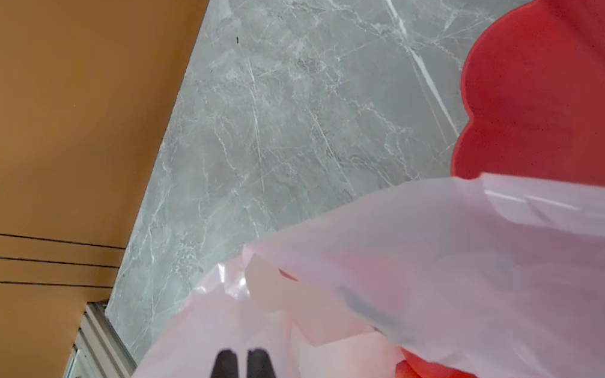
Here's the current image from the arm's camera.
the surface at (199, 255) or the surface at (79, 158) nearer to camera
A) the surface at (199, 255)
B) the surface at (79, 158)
A
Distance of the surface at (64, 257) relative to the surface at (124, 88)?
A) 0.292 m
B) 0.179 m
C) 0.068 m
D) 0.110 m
A
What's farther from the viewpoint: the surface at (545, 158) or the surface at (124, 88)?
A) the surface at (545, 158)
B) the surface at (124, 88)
B
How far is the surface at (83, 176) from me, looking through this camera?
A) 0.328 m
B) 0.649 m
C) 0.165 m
B
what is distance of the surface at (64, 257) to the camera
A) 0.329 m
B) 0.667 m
B
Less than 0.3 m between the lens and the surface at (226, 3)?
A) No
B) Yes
A
